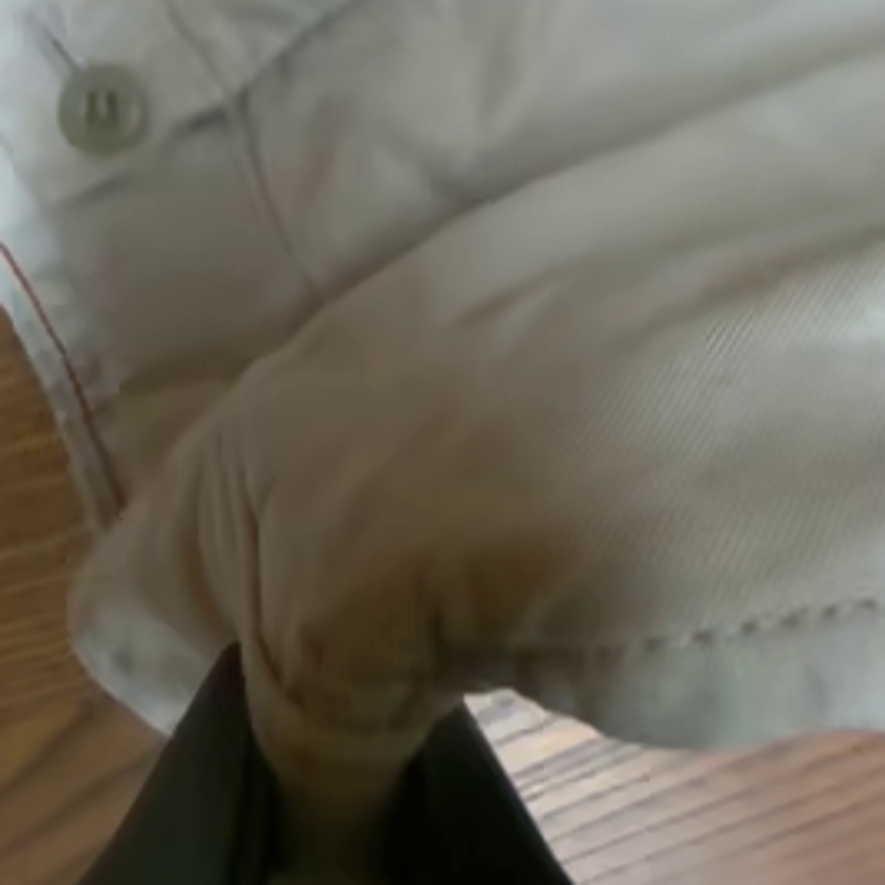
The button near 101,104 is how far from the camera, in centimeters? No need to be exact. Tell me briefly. The depth of the button near 101,104 is 22 centimeters.
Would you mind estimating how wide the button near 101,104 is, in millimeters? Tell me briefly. The width across the button near 101,104 works out to 17 millimeters.
